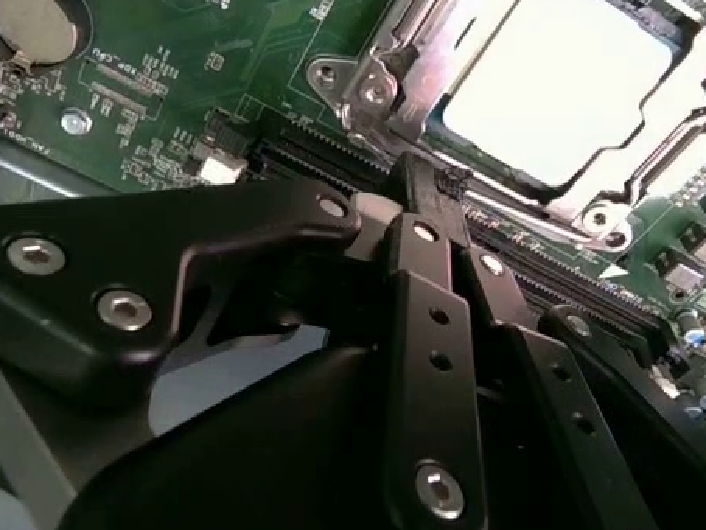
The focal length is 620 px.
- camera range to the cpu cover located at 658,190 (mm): 164
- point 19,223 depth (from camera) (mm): 75
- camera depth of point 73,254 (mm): 75
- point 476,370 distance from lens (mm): 105
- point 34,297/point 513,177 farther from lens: point 513,177
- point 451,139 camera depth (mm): 154
